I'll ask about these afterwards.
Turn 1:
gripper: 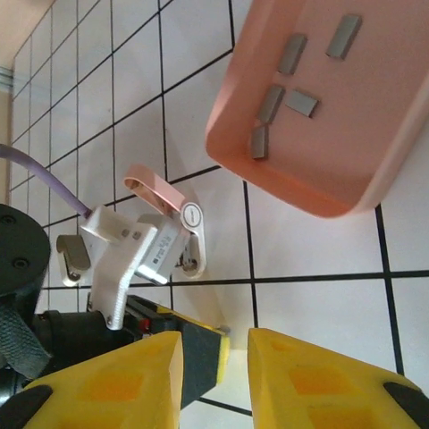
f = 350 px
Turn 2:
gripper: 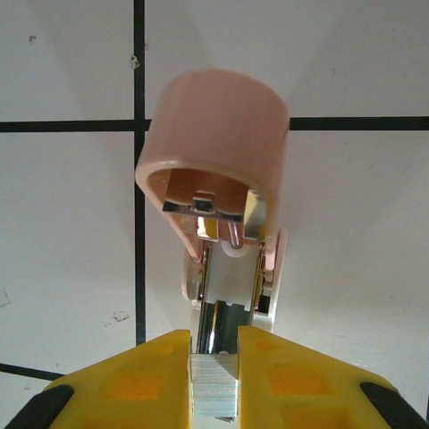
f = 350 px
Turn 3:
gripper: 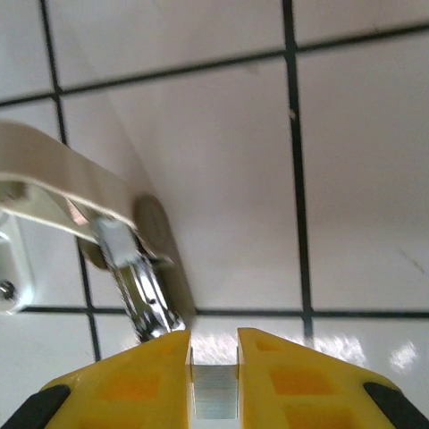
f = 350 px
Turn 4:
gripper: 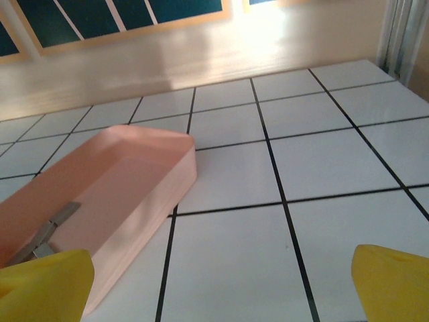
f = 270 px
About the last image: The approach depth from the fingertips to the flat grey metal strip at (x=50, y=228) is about 0.129 m.
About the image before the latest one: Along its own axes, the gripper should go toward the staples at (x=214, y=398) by 0.000 m to the right and 0.013 m down.
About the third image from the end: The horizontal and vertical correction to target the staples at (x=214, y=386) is 0.000 m to the right and 0.010 m down.
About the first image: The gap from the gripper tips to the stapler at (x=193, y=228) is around 0.217 m.
